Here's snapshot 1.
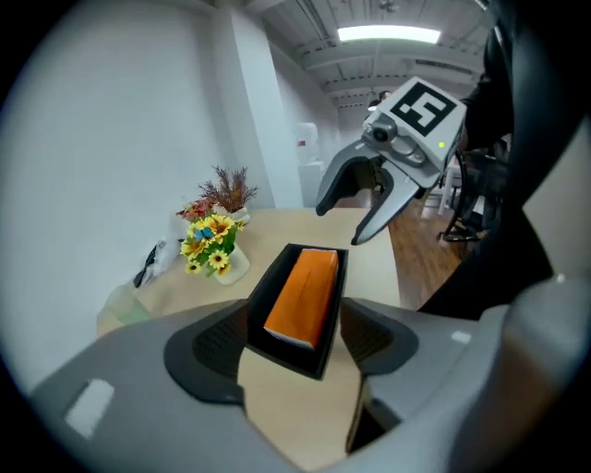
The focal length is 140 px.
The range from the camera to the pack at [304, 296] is 0.188 m.
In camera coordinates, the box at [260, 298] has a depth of 0.215 m.
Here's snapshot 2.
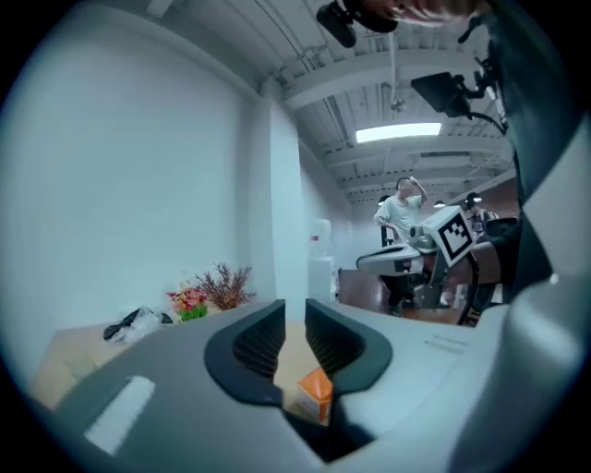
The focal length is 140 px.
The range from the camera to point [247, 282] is 1.114 m.
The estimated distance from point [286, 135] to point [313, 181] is 1.281 m.
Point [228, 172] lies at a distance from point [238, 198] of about 0.214 m.
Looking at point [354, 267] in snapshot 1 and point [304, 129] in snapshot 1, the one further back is point [304, 129] in snapshot 1.
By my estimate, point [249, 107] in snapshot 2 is 1.087 m from the camera.
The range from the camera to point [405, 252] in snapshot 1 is 1.231 m.
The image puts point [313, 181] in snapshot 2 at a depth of 2.472 m.
